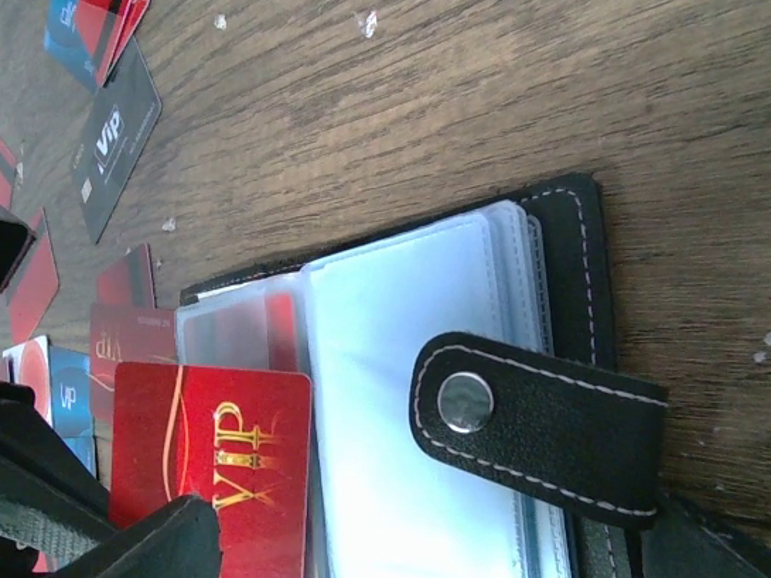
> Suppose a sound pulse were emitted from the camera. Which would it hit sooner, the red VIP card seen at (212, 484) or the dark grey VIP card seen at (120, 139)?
The red VIP card.
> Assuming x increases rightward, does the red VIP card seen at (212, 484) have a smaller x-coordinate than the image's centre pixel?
Yes.
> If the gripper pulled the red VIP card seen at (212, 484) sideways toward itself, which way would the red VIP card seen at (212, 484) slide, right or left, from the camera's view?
Right.
